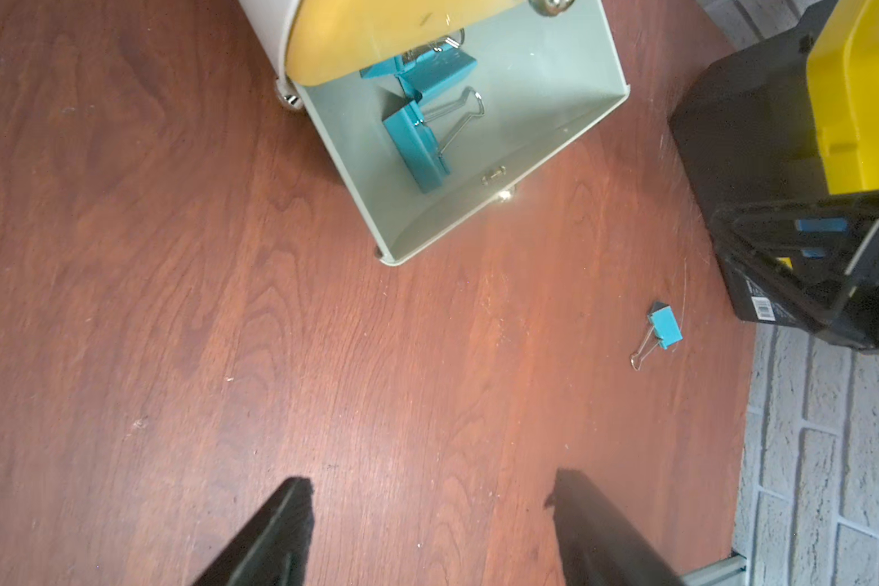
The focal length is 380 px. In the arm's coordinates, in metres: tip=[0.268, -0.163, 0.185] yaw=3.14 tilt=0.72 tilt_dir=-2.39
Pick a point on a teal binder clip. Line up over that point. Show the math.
Teal binder clip: pixel (413, 137)
Spot straight below the gripper: (290, 353)
Offset right in the picture ≈ 0.066 m
Offset up in the picture ≈ 0.128 m
Picture right, in the arm's axes = (cos(yaw), sin(yaw)) = (cos(3.14), sin(3.14)) = (-1.000, 0.002)
Picture up, in the arm's axes = (-sin(yaw), cos(yaw)) = (-0.002, -1.000)
Move = offset right × picture right + offset up × picture up = 0.066 × (-1.000, 0.002) + 0.128 × (-0.002, -1.000) = (-0.066, -0.128) m
New position = tip + move = (0.268, -0.163) + (-0.066, -0.128) = (0.202, -0.291) m
Distance to move = √((-0.066)² + (-0.128)²) = 0.144 m
Lined up already (within 0.02 m)? 0.144 ≥ 0.02, so no
